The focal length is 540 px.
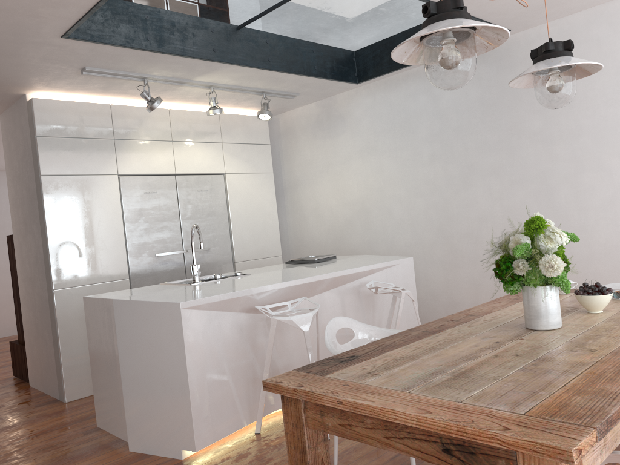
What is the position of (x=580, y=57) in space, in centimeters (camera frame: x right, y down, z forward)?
(191, -123, 378)

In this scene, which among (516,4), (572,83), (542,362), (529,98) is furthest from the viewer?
(529,98)

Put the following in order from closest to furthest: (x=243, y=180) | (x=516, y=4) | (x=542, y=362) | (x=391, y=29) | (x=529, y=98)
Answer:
(x=542, y=362)
(x=516, y=4)
(x=529, y=98)
(x=391, y=29)
(x=243, y=180)

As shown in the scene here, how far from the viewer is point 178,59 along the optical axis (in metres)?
3.90

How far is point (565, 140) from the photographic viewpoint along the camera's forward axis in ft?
12.8

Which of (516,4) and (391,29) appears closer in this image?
(516,4)

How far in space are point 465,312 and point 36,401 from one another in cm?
368

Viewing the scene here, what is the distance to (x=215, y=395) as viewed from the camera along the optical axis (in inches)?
120

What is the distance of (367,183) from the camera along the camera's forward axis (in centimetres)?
528

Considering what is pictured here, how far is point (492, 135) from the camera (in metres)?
4.30

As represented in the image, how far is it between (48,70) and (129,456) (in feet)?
8.83

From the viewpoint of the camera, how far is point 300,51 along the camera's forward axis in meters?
4.59

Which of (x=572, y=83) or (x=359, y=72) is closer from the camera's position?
(x=572, y=83)

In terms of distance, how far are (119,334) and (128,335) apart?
7 cm

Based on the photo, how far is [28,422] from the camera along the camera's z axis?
3882 mm

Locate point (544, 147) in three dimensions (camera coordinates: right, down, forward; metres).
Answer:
(1.75, -0.64, 4.01)

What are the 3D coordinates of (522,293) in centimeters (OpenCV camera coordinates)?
(82, 24, 207)

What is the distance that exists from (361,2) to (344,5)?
0.41ft

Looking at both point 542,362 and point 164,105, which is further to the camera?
point 164,105

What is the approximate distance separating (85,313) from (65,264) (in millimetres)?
1053

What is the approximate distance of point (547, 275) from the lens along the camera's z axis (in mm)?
1906

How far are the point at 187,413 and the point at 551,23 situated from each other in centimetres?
361

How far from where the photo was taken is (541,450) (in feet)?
3.56
